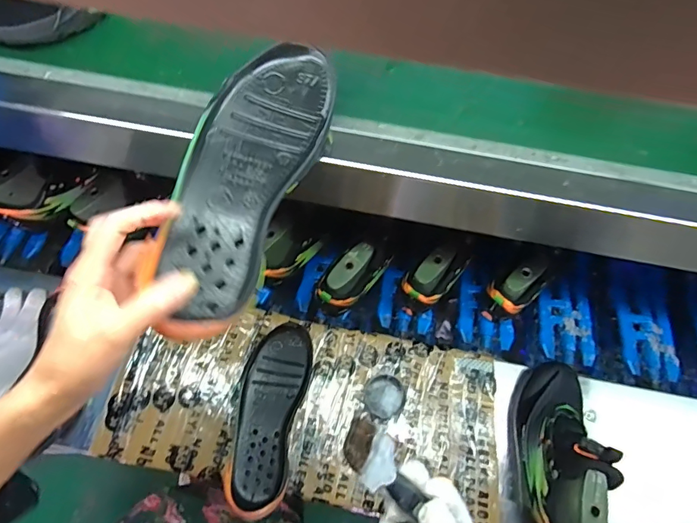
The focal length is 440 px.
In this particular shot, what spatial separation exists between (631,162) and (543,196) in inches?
4.33

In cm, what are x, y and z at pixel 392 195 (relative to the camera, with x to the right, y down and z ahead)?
(8.0, -12.4, 80.9)

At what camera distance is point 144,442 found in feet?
2.050

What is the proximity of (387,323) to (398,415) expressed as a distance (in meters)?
0.150

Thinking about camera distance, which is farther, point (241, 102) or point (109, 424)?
point (109, 424)

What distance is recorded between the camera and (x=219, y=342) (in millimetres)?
683

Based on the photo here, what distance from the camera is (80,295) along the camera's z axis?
284 mm

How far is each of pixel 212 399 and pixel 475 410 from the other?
389mm

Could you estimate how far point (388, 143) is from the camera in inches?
15.65

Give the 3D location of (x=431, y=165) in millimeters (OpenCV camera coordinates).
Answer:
(74, -86, 392)

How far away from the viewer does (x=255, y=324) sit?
0.697 m

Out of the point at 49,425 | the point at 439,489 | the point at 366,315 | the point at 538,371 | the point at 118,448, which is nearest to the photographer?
the point at 49,425

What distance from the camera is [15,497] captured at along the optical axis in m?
0.340

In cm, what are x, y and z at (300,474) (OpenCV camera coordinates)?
(-6.7, 29.0, 62.5)

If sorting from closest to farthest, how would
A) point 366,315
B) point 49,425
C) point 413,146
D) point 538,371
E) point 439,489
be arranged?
1. point 49,425
2. point 439,489
3. point 413,146
4. point 538,371
5. point 366,315

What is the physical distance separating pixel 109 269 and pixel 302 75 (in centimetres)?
22.1

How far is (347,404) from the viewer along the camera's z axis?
66.3cm

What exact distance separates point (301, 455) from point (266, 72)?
508 mm

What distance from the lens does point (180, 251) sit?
0.341 metres

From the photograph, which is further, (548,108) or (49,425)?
(548,108)

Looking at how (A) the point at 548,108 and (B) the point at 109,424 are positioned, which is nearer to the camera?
(A) the point at 548,108

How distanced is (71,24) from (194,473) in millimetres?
564

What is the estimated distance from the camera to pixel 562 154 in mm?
418
